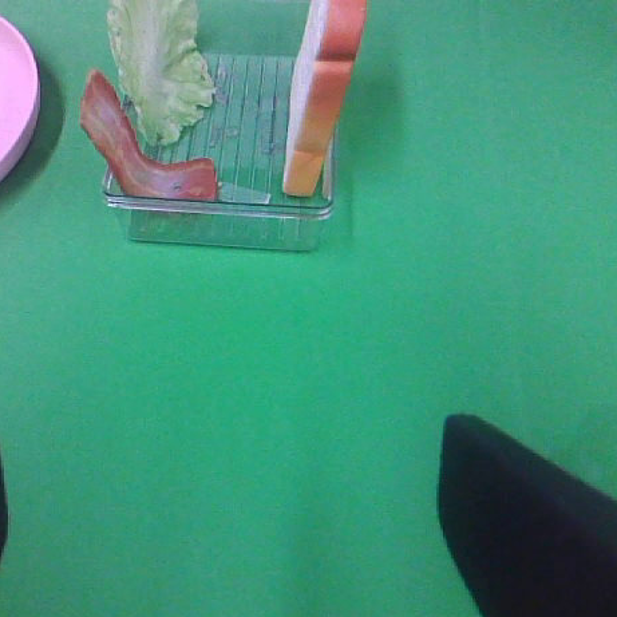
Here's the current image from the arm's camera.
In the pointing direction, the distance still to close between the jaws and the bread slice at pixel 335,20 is 21.4 cm.
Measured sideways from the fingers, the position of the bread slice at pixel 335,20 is 5.8 cm right.
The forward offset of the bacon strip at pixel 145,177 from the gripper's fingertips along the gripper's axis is 27.9 cm.
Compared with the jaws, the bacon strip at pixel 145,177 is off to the left.
